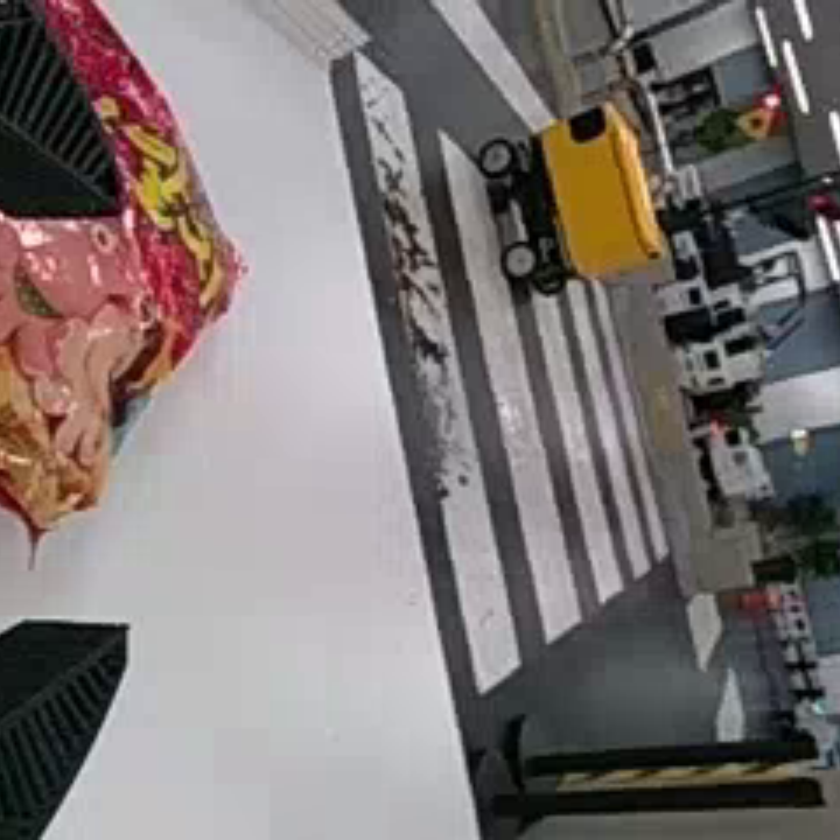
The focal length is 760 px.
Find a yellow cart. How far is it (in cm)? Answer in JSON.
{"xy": [568, 176], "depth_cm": 358.4}
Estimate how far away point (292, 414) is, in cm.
46.3
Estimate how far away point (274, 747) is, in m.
0.374
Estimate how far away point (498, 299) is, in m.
3.515
